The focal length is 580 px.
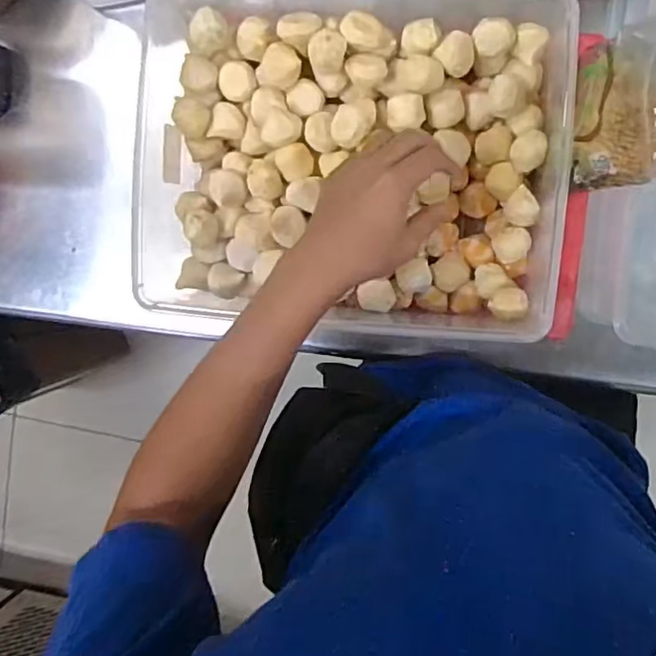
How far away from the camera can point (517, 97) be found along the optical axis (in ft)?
1.541

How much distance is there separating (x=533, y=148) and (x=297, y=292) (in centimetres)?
23.7

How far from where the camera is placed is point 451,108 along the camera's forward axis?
1.622ft

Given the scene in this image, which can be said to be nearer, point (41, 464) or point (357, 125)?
point (357, 125)

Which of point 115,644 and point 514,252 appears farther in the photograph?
point 514,252

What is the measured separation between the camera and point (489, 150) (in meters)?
0.503

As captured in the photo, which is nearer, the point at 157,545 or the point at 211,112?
the point at 157,545

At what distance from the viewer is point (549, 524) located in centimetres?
38.0

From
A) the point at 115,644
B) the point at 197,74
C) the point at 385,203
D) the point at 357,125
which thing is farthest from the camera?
the point at 197,74

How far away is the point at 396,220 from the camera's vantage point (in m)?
0.405

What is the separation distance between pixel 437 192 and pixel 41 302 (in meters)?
0.479

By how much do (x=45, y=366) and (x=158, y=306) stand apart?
3.264 feet

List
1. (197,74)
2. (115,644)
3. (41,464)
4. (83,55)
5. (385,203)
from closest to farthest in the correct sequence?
(115,644)
(385,203)
(197,74)
(83,55)
(41,464)

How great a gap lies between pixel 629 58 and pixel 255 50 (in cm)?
31.1

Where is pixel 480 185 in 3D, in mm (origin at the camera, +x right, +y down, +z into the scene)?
(144, -135, 527)

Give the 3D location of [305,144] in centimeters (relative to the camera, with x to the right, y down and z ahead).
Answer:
(-1.9, -16.4, 50.5)

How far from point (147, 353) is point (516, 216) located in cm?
128.8

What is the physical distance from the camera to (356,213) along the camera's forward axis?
40.8cm

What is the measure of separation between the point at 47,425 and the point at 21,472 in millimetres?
136

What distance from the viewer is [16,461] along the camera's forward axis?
1683 mm

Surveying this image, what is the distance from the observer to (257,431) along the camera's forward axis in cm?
46.5

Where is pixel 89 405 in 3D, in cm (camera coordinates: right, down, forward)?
(-71.0, 22.6, 182.1)

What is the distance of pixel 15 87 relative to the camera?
0.682 metres
